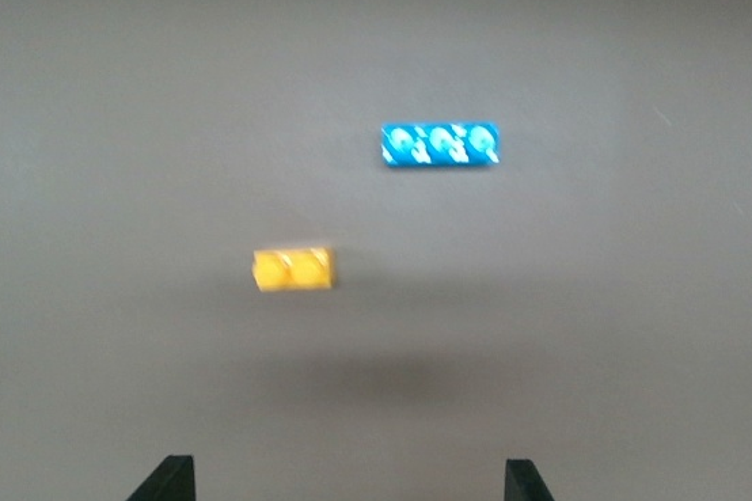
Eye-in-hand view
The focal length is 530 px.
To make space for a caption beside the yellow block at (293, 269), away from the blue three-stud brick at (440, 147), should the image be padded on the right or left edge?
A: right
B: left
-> B
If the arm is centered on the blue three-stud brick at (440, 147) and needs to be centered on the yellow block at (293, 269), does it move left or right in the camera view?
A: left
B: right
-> A
